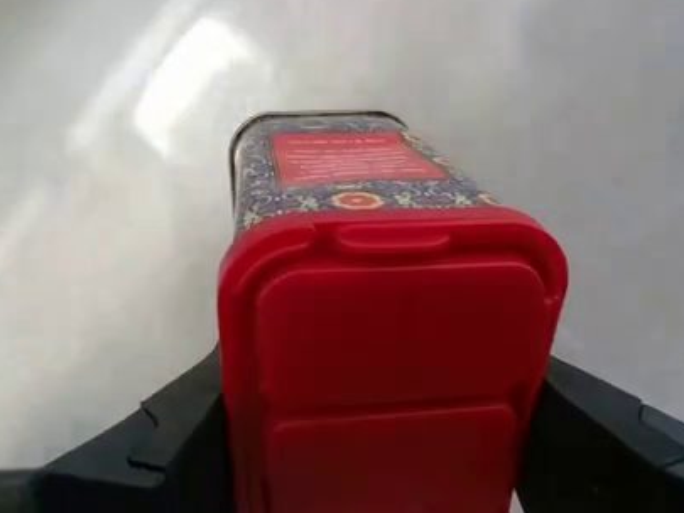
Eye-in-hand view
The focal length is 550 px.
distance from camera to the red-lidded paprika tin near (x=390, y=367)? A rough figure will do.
~0.07 metres.
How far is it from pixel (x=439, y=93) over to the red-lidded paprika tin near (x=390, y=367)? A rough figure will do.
~0.13 metres.
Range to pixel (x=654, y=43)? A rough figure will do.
~0.18 metres.
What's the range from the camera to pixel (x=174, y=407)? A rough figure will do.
~0.07 metres.
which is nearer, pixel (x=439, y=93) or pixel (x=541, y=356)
Pixel (x=541, y=356).
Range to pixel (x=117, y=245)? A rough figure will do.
~0.19 metres.
